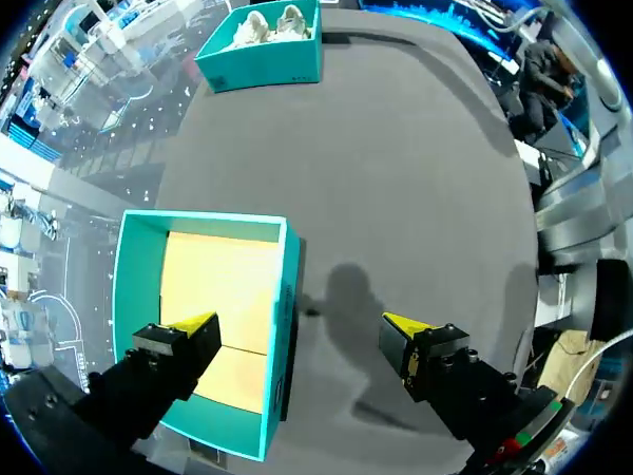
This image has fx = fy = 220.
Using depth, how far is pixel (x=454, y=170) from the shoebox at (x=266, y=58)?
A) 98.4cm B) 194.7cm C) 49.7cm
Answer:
C
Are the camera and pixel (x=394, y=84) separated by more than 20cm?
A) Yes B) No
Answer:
A
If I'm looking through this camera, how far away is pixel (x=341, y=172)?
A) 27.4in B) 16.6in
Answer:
B
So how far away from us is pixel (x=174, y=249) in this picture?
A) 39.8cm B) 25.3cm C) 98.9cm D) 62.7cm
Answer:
A
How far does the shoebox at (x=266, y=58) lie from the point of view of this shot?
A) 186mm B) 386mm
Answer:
B
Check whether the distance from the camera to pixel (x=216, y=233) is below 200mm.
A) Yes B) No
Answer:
B
